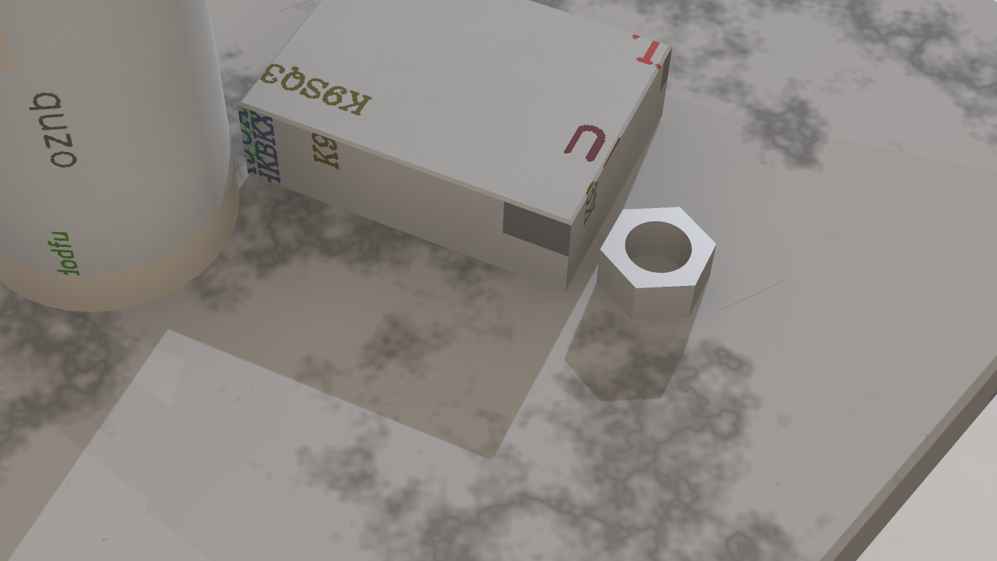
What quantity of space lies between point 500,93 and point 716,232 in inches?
2.69

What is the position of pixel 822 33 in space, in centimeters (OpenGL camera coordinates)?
(9.6, 7.3, -46.4)

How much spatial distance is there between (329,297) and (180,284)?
38mm

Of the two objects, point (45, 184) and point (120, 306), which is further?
point (120, 306)

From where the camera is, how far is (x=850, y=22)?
1.533 feet

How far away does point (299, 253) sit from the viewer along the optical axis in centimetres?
40.8

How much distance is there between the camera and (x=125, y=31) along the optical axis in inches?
13.04

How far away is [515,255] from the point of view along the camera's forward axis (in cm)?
39.9

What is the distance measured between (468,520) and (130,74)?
0.412 feet

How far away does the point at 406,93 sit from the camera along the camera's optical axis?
0.406 m

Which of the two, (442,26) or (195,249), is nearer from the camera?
(195,249)

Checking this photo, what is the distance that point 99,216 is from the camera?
367mm

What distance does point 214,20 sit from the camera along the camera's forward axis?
462 mm

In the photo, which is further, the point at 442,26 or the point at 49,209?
the point at 442,26

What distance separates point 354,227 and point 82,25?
0.109 metres

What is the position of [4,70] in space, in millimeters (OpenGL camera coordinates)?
(-104, 44, -329)

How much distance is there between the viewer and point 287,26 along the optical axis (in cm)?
46.1

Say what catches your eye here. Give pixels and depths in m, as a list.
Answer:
- nut (660,240): 0.405 m
